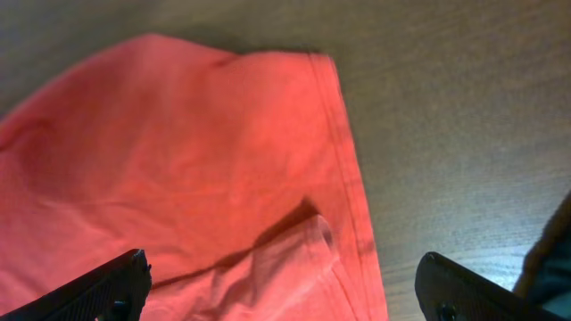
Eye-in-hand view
[request] How far does the red fabric at [177, 152] sit to either side of the jaws?
[reply] 10.0cm left
[request] how far in front of the tool tip is the red fabric at [177, 152], along the approach
[reply] Roughly 17.5cm
